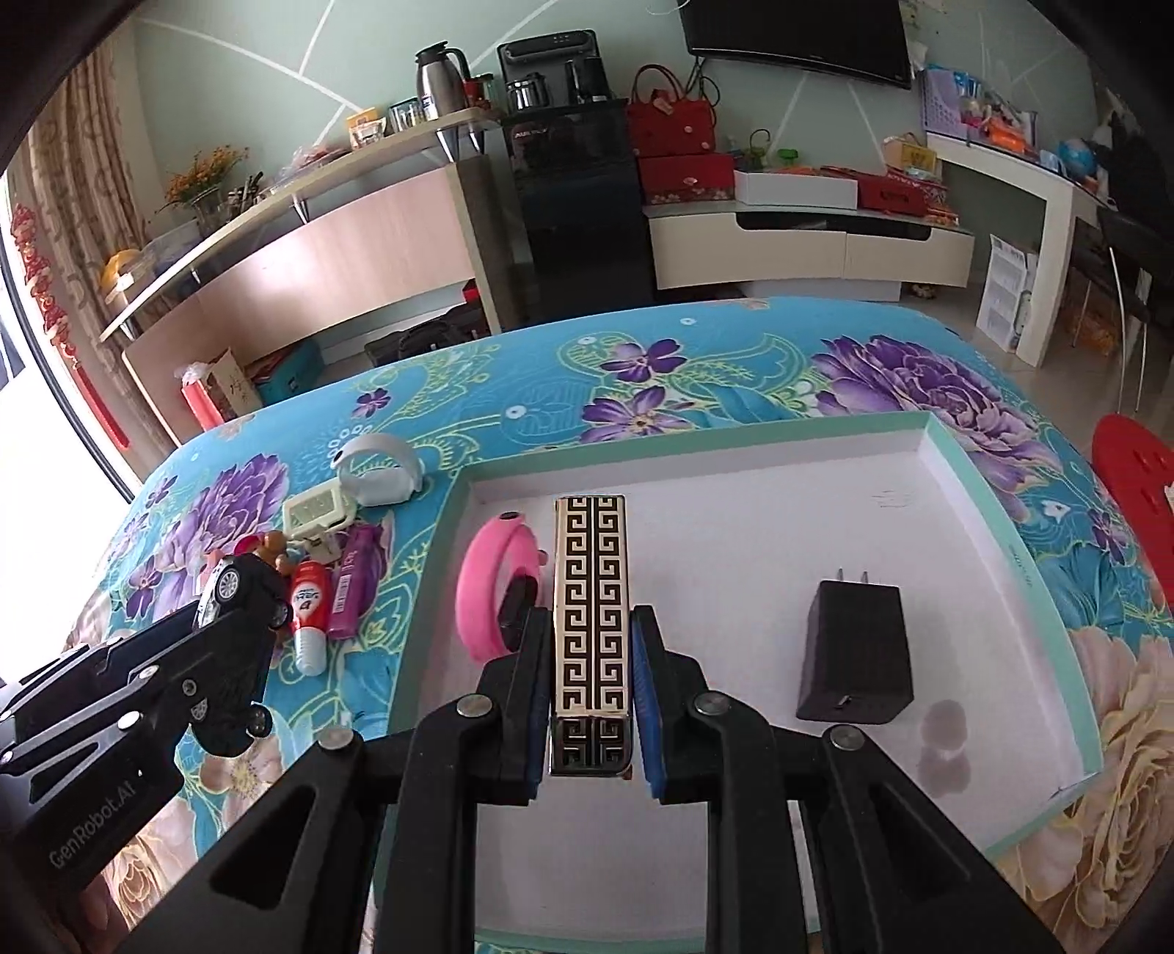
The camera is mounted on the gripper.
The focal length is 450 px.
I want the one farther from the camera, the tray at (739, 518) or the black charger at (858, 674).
the tray
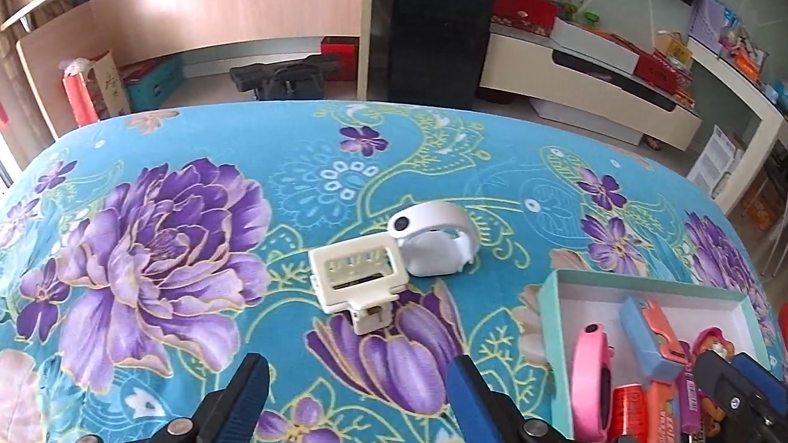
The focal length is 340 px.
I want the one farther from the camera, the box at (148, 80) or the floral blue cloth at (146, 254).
the box
